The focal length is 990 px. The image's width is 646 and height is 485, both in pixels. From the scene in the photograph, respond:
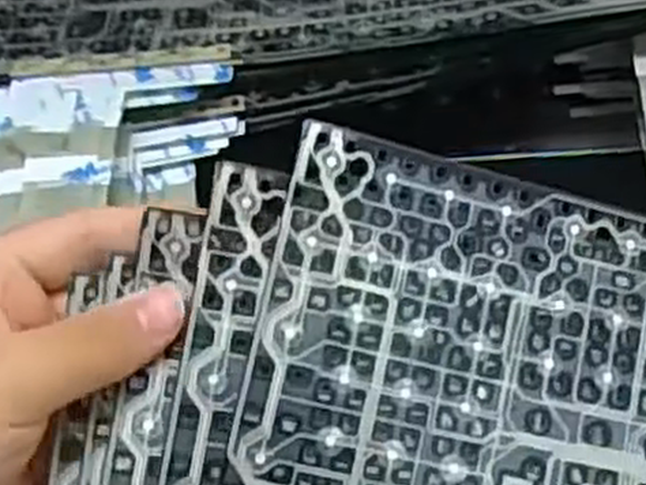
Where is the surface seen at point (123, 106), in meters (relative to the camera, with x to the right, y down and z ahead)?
(-0.075, -0.050, 0.386)

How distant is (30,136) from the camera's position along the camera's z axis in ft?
1.25

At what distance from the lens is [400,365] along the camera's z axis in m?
0.30

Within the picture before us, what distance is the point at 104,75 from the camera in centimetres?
39.5

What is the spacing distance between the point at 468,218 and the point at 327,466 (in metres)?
0.09

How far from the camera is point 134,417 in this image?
0.29m

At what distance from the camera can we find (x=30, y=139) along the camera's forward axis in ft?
1.25

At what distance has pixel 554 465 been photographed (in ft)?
0.95

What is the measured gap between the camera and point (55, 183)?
0.37 m

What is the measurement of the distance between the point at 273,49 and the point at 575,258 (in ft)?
0.50

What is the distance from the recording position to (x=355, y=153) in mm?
304

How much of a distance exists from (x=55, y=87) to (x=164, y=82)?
0.04 metres

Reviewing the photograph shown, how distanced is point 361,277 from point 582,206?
75 mm

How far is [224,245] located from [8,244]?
0.199 ft

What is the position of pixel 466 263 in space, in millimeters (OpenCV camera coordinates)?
(45, 7, 304)

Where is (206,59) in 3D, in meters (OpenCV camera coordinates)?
(-0.044, -0.070, 0.393)

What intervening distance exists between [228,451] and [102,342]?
49 millimetres

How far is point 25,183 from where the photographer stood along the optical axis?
36.8 cm
